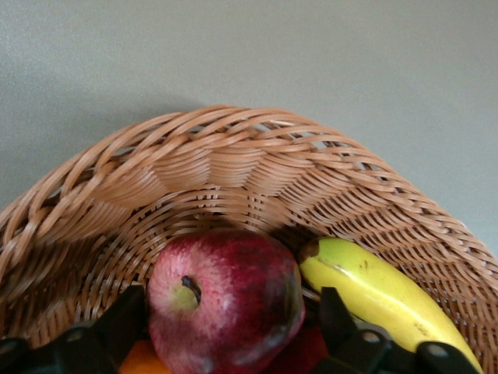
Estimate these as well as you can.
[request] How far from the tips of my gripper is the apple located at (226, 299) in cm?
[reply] 4.9 centimetres
